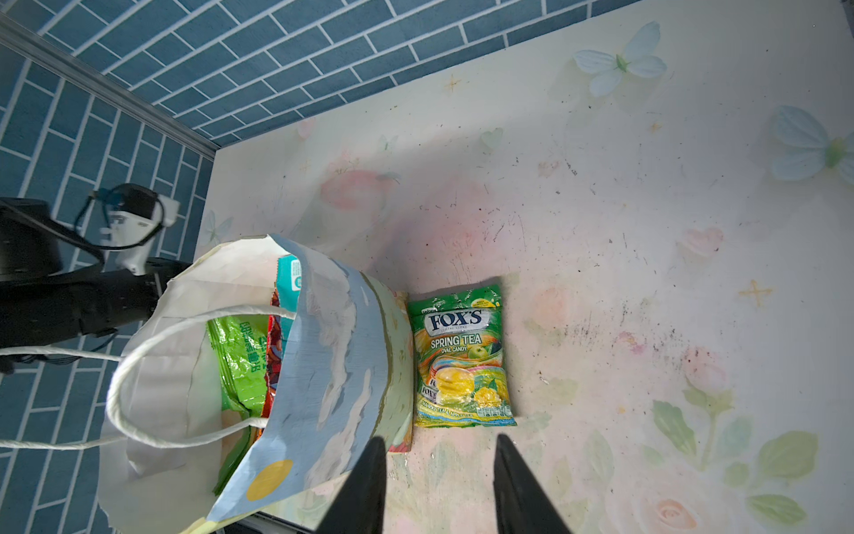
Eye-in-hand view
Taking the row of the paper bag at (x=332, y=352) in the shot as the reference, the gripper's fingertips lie below it.
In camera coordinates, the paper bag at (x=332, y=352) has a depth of 23 cm.
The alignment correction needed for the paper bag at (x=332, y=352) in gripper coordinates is 7 cm to the left and 6 cm down.
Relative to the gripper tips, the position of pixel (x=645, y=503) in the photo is lower.
